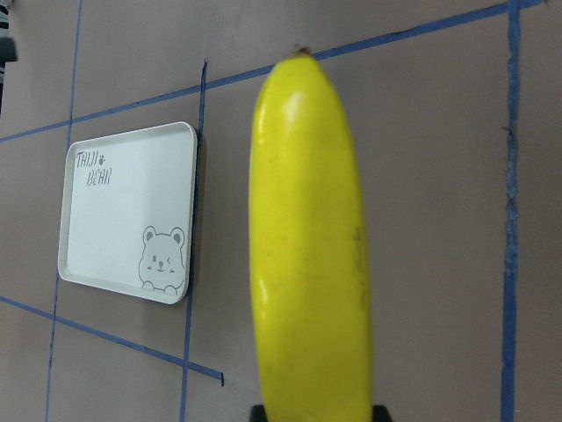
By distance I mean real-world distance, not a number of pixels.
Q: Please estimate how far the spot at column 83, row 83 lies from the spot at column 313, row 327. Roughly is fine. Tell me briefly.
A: I get 852 mm.
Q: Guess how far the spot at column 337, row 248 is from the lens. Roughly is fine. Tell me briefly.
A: Looks like 129 mm.
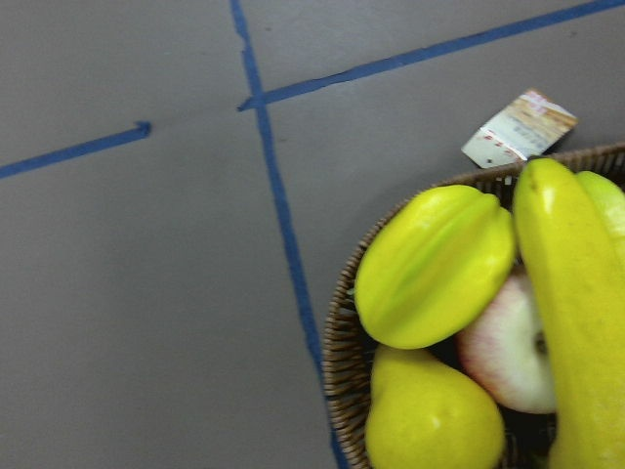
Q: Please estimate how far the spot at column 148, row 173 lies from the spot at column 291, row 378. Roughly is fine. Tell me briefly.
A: I get 189 mm.
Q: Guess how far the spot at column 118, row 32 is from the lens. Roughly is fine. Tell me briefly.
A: Looks like 374 mm.
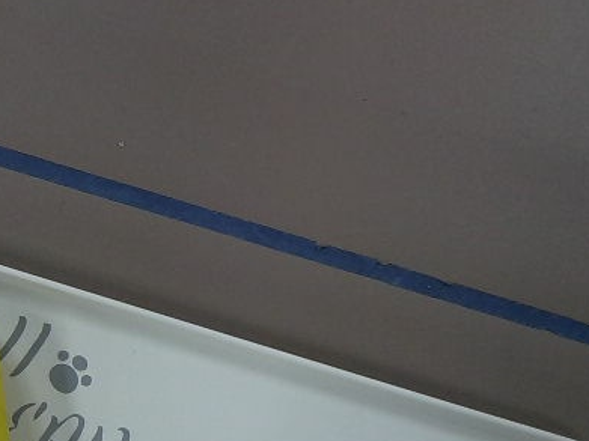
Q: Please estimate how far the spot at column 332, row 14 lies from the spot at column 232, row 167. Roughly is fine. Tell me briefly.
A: I get 97 mm.
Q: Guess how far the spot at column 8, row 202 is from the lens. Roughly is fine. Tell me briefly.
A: Looks like 330 mm.
